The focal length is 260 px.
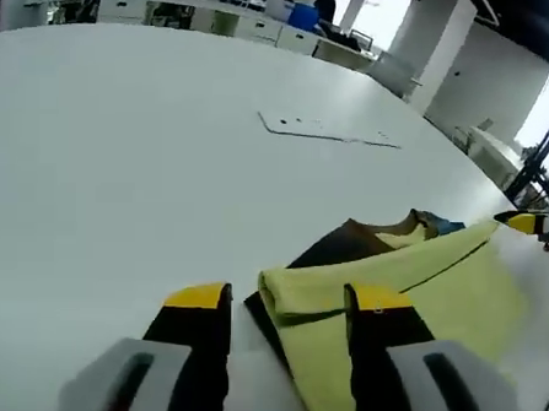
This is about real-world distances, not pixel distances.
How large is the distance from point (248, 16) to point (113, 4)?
1.116 metres

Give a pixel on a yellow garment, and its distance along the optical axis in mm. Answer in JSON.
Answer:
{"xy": [457, 287], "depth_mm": 218}

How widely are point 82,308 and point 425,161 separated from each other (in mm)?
568

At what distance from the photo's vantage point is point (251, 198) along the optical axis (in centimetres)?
23.2

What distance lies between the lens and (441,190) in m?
0.389

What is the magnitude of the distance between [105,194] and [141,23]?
2000 mm

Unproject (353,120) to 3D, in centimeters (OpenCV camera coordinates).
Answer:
(15.2, -16.2, 46.7)

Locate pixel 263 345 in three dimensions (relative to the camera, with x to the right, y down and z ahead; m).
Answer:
(-0.007, 0.087, 0.143)

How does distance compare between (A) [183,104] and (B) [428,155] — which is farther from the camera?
(B) [428,155]

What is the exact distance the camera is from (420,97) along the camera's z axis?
3.616 m

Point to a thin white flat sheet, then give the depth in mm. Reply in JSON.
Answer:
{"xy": [328, 128], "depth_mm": 396}

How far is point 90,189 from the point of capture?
17.3 cm

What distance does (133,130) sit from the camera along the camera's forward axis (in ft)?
0.792

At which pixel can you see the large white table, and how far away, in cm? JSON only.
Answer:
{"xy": [101, 158], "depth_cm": 19.8}

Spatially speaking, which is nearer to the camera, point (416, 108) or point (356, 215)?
point (356, 215)

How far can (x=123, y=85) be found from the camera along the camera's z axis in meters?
0.299

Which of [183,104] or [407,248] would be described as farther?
[183,104]

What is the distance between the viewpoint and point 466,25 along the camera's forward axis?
2665mm

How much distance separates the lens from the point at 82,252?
5.47 inches

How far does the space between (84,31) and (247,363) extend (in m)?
0.801
